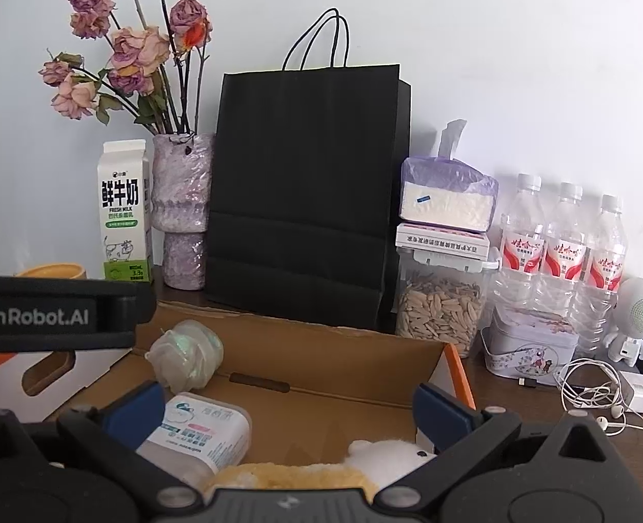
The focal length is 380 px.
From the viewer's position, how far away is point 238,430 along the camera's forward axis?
22.0cm

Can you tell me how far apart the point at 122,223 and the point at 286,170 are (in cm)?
26.0

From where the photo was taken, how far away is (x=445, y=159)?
0.373 m

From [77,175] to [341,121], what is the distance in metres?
0.697

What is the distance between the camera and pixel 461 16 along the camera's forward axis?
432 millimetres

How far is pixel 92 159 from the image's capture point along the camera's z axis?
738 mm

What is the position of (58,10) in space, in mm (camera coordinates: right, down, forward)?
(-706, -738, 703)

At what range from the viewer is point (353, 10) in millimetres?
482

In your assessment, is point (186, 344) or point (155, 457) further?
point (186, 344)

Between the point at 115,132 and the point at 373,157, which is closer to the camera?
the point at 373,157

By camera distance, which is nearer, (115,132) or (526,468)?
(526,468)

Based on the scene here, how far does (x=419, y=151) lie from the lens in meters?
0.502

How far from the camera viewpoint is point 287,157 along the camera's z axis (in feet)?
1.513

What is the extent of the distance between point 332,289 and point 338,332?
0.153m

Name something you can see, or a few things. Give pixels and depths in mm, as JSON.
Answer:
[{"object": "soft plush sheep", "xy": [340, 471], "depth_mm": 151}, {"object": "cardboard box", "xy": [340, 343], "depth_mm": 313}]

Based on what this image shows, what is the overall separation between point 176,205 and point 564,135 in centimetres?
55.3

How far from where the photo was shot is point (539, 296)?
432 millimetres

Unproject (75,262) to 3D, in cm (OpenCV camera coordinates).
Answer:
(-62.5, -1.1, 83.1)
